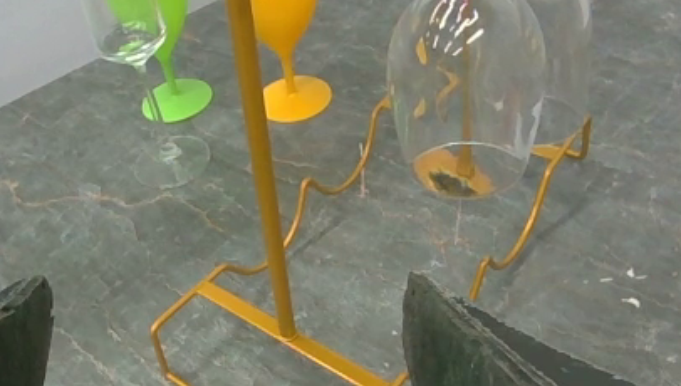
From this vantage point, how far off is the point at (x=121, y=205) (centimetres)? about 62.2 cm
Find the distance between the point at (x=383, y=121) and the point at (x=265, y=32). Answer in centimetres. about 13.4 cm
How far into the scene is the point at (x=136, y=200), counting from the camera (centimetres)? about 62.5 cm
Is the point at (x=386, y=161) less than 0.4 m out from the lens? no
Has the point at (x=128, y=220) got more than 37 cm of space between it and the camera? yes
